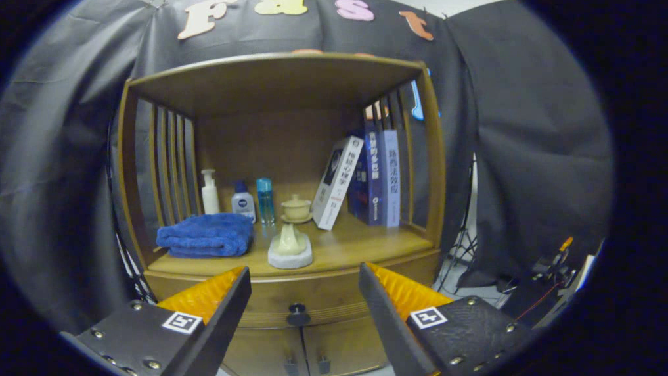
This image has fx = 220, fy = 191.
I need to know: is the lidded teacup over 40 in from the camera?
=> no
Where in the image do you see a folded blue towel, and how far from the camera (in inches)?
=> (206,234), 12.7 in
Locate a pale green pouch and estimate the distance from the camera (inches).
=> I don't see a pale green pouch.
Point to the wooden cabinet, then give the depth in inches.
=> (280,85), 15.5 in
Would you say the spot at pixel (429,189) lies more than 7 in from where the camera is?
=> yes
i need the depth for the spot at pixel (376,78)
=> The depth is 15.3 in.
